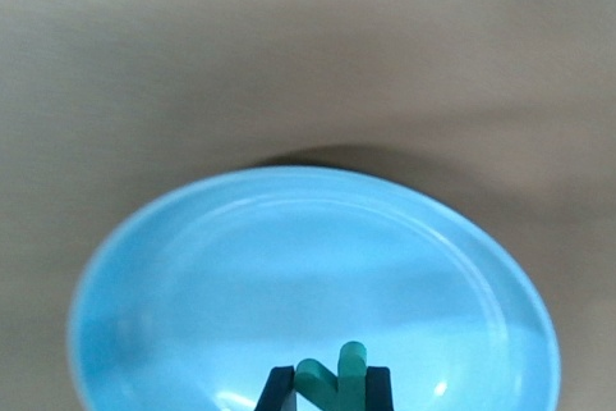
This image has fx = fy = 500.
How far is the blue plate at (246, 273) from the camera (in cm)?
18.9
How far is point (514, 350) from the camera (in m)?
0.20
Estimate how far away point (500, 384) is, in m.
0.21
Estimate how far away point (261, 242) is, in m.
0.19
